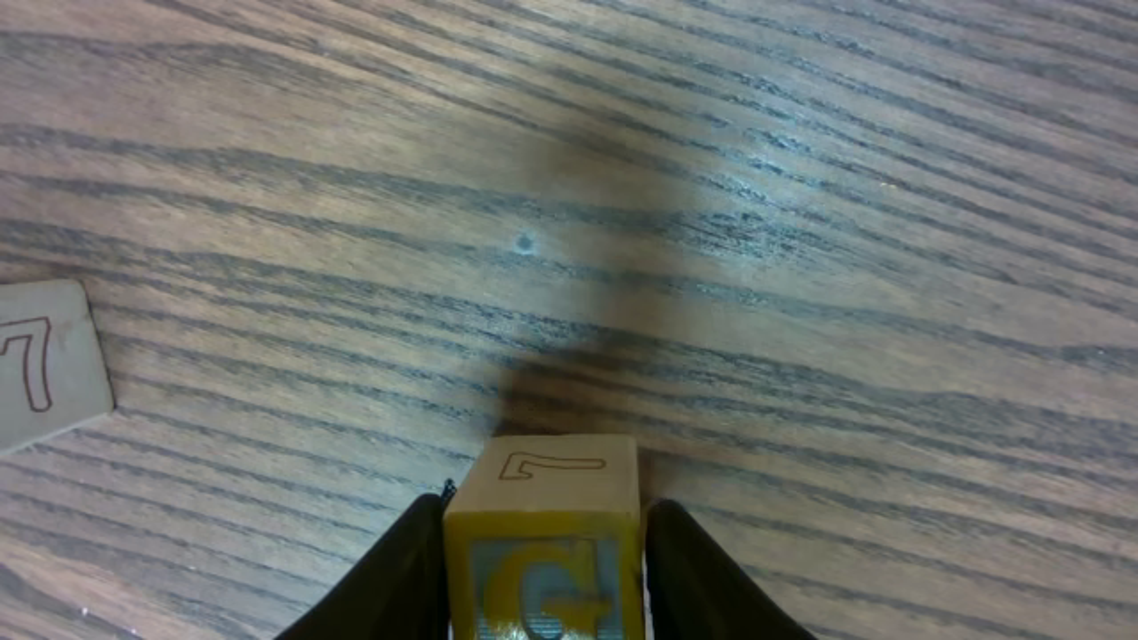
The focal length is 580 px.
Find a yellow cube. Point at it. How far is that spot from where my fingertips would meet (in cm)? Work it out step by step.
Where the fingertips would meet: pixel (562, 529), depth ≈ 9.5 cm
Yellow cube: pixel (543, 512), depth ≈ 7.9 cm
Ahead = object depth − fingertip depth = 7.9 − 9.5 = -1.6 cm
Right of the fingertips ≈ -0.3 cm
Down from the fingertips ≈ -0.8 cm
Straight-line distance = √(ahead² + right² + down²) = √((-1.6)² + (-0.3)² + (-0.8)²) = 1.8 cm
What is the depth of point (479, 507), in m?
0.081
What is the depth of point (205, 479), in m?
0.123
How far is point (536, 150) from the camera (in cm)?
10.5
